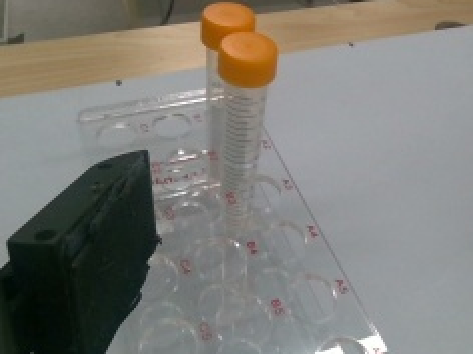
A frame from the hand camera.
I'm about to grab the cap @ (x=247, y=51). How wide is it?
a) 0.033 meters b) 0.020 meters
b) 0.020 meters
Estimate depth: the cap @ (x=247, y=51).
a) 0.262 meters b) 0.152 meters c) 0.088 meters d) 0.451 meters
b) 0.152 meters
